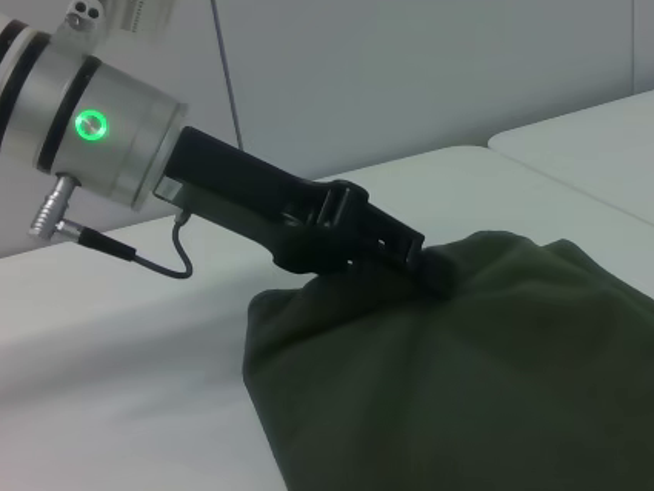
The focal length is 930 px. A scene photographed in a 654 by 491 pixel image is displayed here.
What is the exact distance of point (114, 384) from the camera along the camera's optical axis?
52.1cm

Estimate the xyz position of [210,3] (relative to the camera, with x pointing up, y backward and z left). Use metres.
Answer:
(0.182, -0.707, 0.087)

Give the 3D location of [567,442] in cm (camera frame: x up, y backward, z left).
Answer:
(-8.7, -40.7, -10.5)

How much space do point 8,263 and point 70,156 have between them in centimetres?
28.9

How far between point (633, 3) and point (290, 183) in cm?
50.9

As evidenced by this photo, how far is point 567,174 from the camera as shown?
2.327 ft

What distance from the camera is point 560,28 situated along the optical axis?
0.829m

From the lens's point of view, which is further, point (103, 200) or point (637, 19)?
point (637, 19)

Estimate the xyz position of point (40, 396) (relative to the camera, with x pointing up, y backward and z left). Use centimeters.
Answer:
(-8.1, -52.0, 15.4)

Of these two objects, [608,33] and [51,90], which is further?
[608,33]

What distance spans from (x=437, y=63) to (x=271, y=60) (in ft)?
0.492

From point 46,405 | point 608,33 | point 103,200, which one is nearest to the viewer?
point 46,405

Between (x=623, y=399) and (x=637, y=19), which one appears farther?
(x=637, y=19)

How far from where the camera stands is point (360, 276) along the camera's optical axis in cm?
54.6

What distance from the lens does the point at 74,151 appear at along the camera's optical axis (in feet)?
1.435

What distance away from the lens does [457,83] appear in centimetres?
80.9

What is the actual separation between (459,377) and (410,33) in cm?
39.6

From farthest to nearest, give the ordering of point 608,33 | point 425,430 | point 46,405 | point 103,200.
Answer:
point 608,33 → point 103,200 → point 46,405 → point 425,430

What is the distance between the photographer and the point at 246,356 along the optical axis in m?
0.519

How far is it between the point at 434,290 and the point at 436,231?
0.384ft

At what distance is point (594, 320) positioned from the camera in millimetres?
496

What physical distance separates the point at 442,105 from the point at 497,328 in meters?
0.353

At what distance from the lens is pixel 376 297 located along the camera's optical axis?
54.3cm
